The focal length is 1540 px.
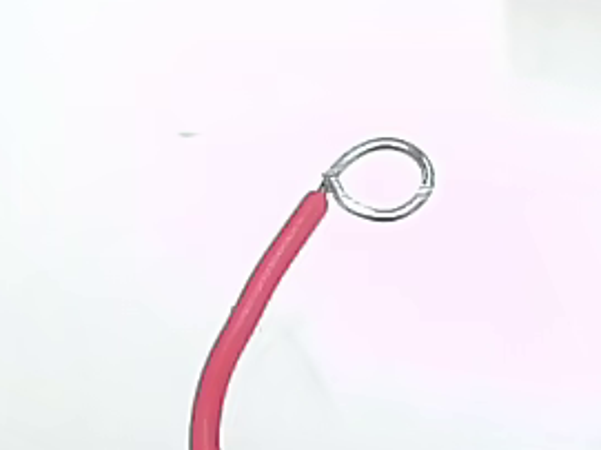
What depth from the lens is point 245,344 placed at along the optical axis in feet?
0.84

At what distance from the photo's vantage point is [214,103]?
0.28 metres

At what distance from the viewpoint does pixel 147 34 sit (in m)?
0.29

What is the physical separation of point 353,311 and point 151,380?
3.6 centimetres

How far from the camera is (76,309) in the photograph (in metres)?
0.26

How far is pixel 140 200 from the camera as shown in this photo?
0.27 meters

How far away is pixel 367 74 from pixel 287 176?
0.085 ft

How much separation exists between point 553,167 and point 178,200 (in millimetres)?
66

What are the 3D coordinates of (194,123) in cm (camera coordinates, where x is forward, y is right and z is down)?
(27.8, -1.9, -1.9)

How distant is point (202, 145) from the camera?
27.5 cm

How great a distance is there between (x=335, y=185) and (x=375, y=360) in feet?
0.11

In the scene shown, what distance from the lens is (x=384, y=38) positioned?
28.5 centimetres

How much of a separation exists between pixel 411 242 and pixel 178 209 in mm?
41

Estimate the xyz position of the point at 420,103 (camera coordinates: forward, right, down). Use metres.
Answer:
(0.277, 0.022, -0.022)

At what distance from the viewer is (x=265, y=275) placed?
262mm

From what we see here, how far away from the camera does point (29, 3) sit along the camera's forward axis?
0.965 feet

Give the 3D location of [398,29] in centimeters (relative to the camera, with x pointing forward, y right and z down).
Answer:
(28.6, 1.8, -3.7)

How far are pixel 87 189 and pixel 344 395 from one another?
6.1 cm
